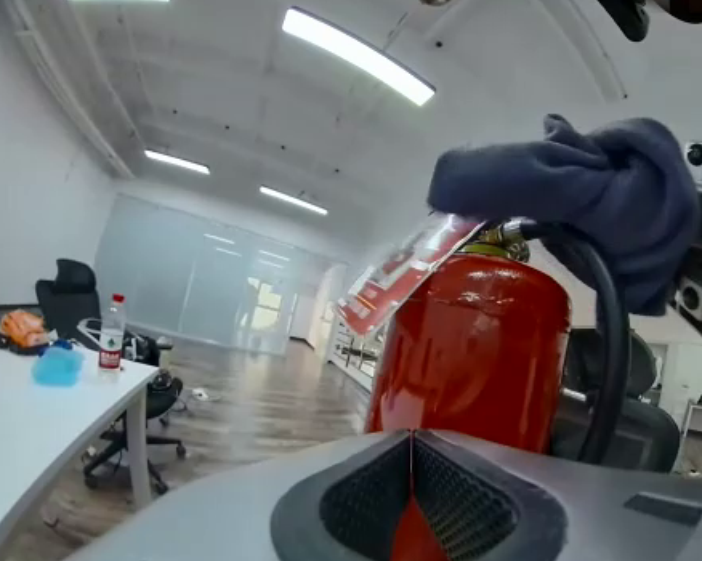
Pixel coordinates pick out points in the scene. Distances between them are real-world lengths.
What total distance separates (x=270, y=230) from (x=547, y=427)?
552.3 centimetres

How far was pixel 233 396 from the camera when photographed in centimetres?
241.4

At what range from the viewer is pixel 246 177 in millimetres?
5016

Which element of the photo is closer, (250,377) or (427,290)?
(427,290)

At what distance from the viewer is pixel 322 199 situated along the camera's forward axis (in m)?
5.324

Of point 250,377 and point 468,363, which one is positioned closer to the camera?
point 468,363

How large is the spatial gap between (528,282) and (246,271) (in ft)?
17.465

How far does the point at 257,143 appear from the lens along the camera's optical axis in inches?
166.97

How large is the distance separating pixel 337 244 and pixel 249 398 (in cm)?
386.1

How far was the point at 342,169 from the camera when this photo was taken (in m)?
4.478

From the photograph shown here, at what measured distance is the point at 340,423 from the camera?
2.257 m

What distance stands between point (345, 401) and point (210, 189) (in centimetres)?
478.2

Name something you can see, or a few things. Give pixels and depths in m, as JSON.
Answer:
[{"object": "red fire extinguisher", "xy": [481, 351], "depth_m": 0.104}, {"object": "black hose", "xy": [608, 382], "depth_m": 0.066}]

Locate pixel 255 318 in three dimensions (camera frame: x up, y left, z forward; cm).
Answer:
(-72.3, 194.0, 488.7)

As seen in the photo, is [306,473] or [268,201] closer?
[306,473]

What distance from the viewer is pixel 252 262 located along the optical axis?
5010 mm

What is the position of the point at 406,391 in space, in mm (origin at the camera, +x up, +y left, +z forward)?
(-61, -29, 122)

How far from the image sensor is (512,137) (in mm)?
2284
